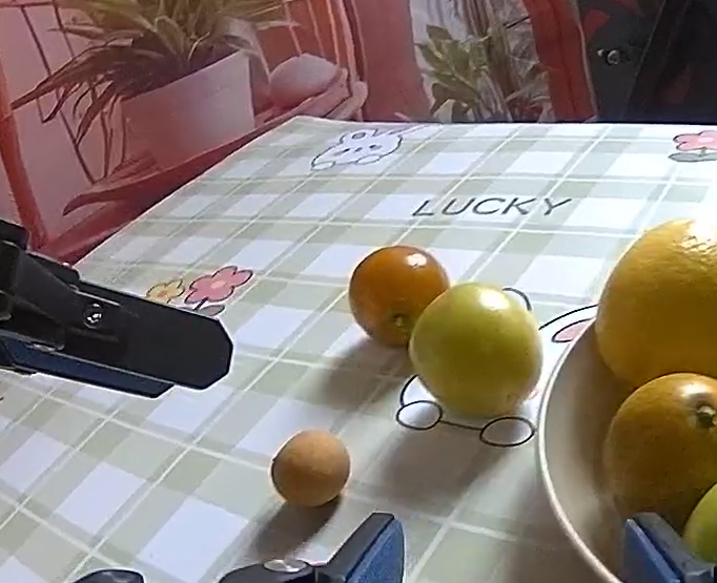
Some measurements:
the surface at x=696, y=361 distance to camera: 8.6 inches
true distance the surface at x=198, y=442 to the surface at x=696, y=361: 7.9 inches
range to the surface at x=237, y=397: 13.4 inches
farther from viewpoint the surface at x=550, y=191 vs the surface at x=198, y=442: the surface at x=550, y=191
